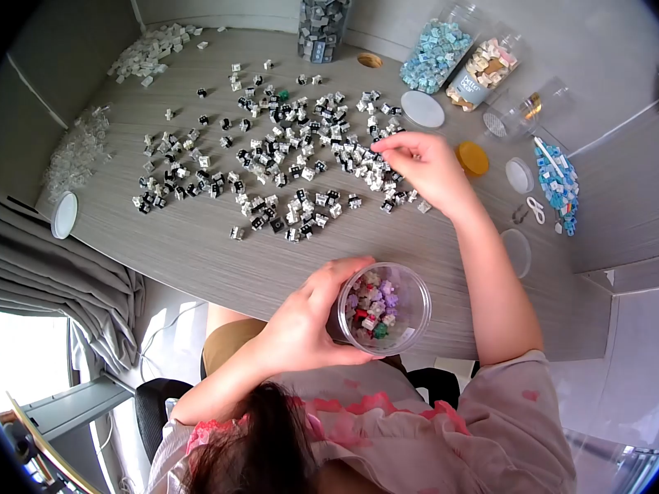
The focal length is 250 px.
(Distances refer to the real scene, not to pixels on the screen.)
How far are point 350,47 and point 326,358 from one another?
502 millimetres

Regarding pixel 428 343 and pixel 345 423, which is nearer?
pixel 345 423

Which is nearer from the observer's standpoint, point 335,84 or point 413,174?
point 413,174

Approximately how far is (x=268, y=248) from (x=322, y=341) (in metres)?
0.13

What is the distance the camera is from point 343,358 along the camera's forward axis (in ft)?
0.74

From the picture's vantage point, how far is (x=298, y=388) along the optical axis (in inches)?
12.02

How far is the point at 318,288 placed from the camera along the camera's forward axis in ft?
0.74

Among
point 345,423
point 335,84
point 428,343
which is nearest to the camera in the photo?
point 345,423

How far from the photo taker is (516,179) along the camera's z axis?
373 mm

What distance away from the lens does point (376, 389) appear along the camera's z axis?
31.7 centimetres

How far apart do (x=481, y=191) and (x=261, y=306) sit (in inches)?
14.82

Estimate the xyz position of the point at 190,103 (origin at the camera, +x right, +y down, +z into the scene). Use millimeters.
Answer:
(-231, -232, 320)

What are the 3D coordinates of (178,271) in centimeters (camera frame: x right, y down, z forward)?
(-19.2, 3.1, 28.1)

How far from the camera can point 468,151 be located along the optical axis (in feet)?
1.15

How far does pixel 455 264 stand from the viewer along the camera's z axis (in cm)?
32.5

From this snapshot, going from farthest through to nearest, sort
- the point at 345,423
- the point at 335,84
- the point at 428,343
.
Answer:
1. the point at 335,84
2. the point at 428,343
3. the point at 345,423

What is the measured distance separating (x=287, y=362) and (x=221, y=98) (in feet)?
1.27

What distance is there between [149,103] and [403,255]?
495 millimetres

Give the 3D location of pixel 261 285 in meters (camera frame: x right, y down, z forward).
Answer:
(-0.080, 0.045, 0.289)

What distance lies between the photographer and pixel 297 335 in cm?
22.4

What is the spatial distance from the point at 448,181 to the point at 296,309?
0.20m

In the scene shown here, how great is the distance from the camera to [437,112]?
0.36 metres
